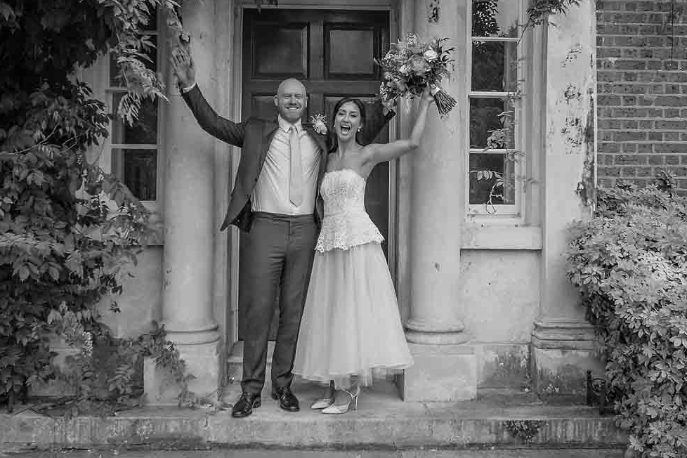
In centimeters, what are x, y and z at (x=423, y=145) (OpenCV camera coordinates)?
(55, -59, 491)

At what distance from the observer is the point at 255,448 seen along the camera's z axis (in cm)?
449

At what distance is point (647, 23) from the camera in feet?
17.6

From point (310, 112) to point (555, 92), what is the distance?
6.01ft

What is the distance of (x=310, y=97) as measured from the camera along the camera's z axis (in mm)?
5578

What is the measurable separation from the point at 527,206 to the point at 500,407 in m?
1.46

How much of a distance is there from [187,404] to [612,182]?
11.3 ft

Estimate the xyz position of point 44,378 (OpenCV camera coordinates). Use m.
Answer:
(-1.94, 0.96, 4.59)

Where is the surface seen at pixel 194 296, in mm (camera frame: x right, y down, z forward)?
(-1038, 461, 4892)

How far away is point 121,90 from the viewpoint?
5.02 m

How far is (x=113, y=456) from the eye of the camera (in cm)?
434

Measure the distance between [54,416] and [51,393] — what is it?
17.8 inches

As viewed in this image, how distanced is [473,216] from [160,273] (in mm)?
2327

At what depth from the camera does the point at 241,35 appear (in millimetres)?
5523

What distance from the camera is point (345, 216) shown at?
460 cm

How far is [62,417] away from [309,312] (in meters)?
1.68

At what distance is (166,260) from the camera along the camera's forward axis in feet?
16.0

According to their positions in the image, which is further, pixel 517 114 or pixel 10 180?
pixel 517 114

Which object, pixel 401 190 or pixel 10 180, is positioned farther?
pixel 401 190

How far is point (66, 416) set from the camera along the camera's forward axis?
14.8 ft
